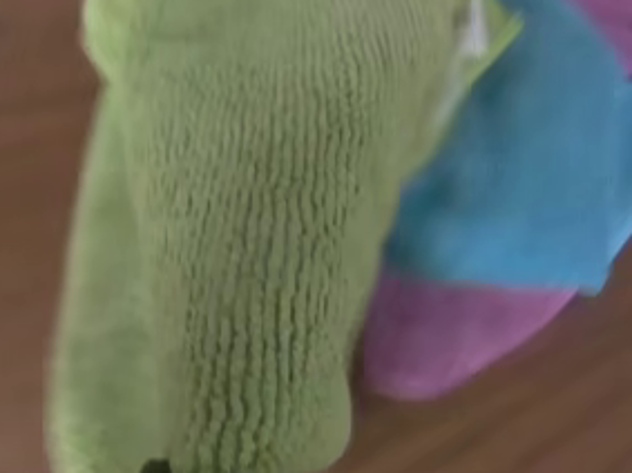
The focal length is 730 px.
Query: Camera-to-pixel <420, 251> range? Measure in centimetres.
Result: I'd estimate 28.1 centimetres.
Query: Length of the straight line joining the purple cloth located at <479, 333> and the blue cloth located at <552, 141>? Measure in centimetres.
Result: Roughly 7.4 centimetres in a straight line.
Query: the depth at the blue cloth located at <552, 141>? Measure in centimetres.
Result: Depth: 27.7 centimetres.
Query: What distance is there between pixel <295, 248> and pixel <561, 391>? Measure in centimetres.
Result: Looks like 23.3 centimetres.
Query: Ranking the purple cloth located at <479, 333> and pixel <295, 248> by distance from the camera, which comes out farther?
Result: Farther: the purple cloth located at <479, 333>
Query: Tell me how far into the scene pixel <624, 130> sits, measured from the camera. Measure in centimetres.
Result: That's 30.4 centimetres.
